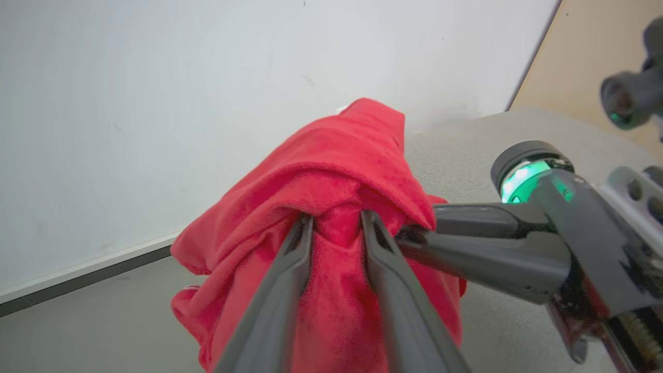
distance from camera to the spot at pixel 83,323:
21.3 inches
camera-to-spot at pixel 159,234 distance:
26.0 inches
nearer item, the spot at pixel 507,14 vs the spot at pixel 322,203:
the spot at pixel 322,203
